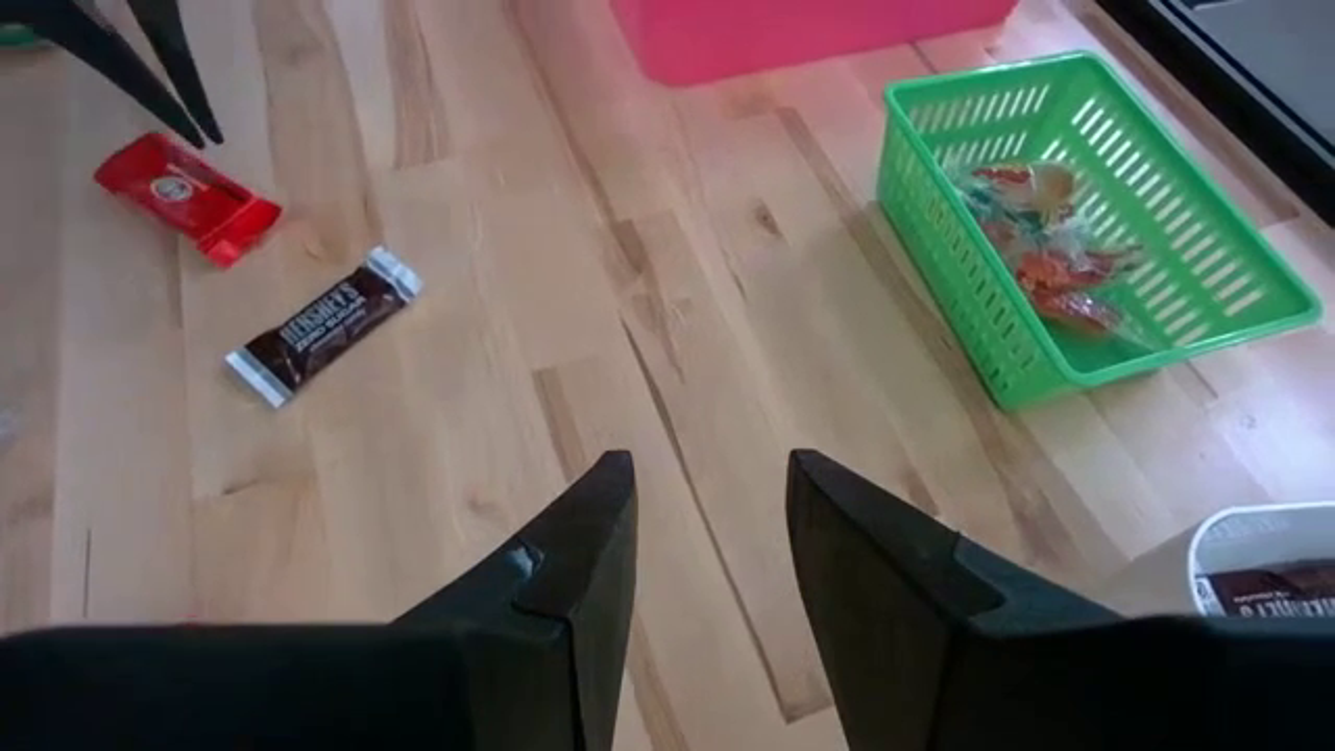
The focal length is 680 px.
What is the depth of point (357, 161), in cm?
32.9
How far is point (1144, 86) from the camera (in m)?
0.388
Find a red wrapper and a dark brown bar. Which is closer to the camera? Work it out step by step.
Red wrapper: pixel (151, 174), depth: about 30.6 cm
Dark brown bar: pixel (295, 351), depth: about 27.1 cm
Comparison: 27.1 < 30.6
Closer to the camera: dark brown bar
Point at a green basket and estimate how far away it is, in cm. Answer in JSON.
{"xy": [1217, 295], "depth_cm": 27.5}
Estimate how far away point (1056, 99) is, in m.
0.321
